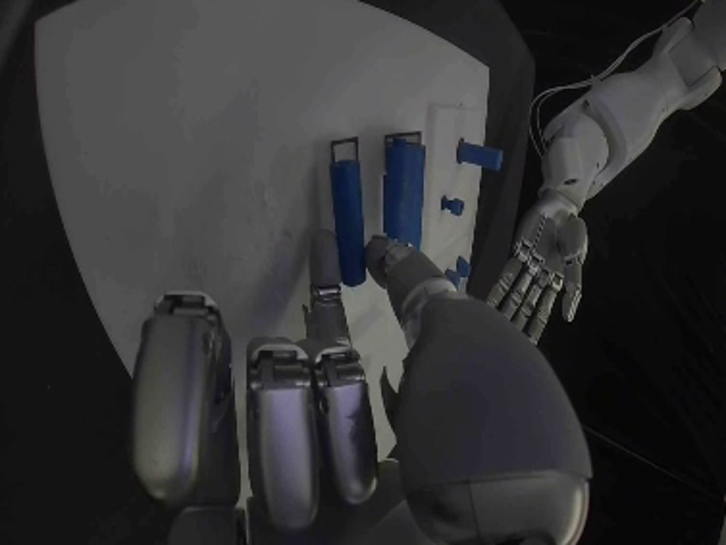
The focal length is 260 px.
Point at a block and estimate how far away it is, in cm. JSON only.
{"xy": [399, 189], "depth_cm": 15.1}
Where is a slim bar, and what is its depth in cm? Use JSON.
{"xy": [345, 207], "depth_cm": 12.8}
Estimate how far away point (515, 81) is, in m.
0.368
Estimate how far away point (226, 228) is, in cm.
10.1
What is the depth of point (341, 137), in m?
0.136
